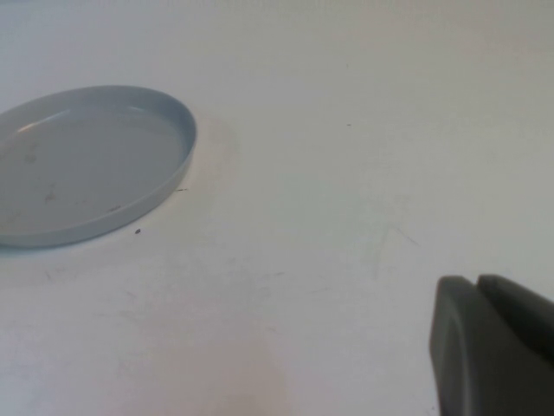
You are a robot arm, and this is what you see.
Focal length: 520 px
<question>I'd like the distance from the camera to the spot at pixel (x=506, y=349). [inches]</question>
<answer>around 3.3 in</answer>
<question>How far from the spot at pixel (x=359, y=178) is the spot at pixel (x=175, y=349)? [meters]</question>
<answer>around 0.183 m</answer>
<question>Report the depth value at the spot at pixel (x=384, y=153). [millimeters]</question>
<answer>around 405 mm</answer>
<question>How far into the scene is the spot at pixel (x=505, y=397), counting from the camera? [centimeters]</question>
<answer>around 6.9 cm</answer>
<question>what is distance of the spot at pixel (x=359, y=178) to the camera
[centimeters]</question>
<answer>around 38.3 cm</answer>
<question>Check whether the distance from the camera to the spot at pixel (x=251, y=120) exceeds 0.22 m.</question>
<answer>yep</answer>
